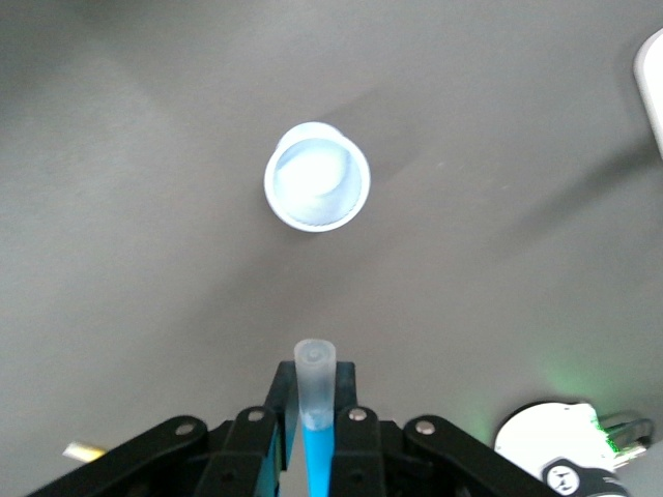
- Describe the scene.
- A black gripper at the bottom holds a translucent and blue tube-like object over a plain grey surface. A small, round, whitish container stands ahead of it. A white rounded device with a cable and a green glow is at the lower right, and part of another white object shows at the upper right edge.
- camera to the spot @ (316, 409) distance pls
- 15cm
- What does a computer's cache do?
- It keeps frequently used data close at hand so it can be reached faster.
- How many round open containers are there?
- Just one
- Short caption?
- Gripper above a grey surface
